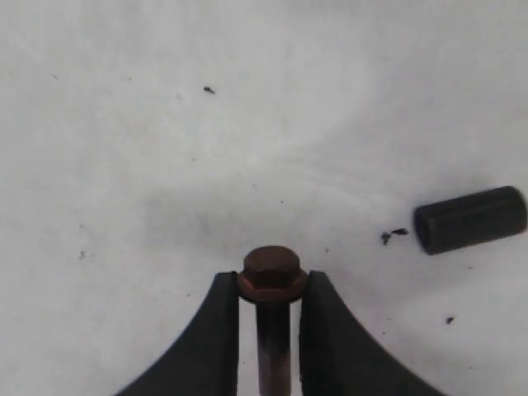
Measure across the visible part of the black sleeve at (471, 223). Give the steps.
Actual size ≈ 1.8 cm
Opposite edges: (465, 196), (477, 243)
Size in the image = √((477 − 465)² + (243 − 196)²) = 49 px
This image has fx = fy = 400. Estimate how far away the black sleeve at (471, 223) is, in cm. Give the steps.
Depth = focal length × actual size / size in the image = 400 × 1.8 / 49 = 14.7 cm
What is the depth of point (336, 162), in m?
0.159
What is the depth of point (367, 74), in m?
0.154
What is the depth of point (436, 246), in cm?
15.4
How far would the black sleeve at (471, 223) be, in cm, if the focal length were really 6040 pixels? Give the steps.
Depth = focal length × actual size / size in the image = 6040 × 1.8 / 49 = 221.9 cm
